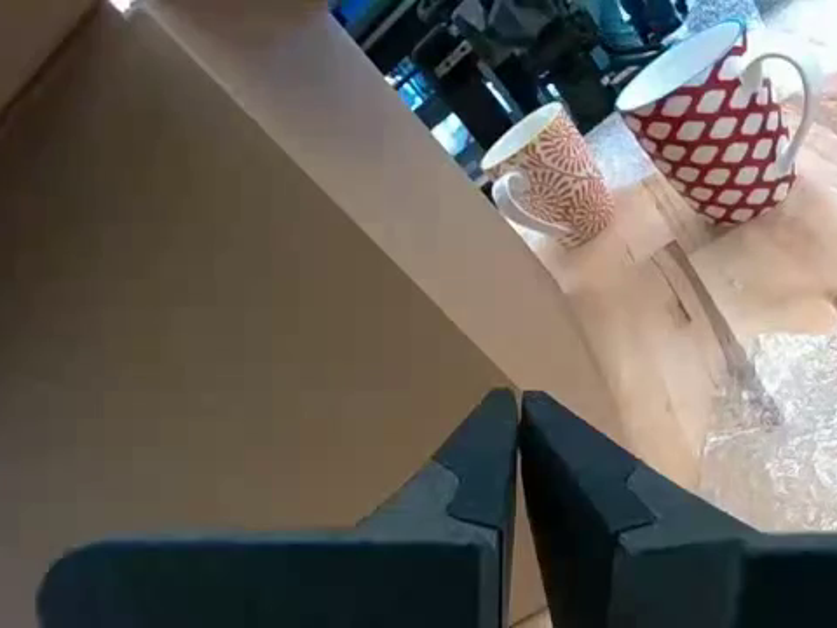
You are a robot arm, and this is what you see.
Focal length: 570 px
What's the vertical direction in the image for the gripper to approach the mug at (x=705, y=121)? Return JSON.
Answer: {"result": "up"}
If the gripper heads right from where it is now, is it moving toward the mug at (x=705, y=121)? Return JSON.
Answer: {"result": true}
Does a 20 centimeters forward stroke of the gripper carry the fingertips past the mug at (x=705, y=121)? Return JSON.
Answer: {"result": false}
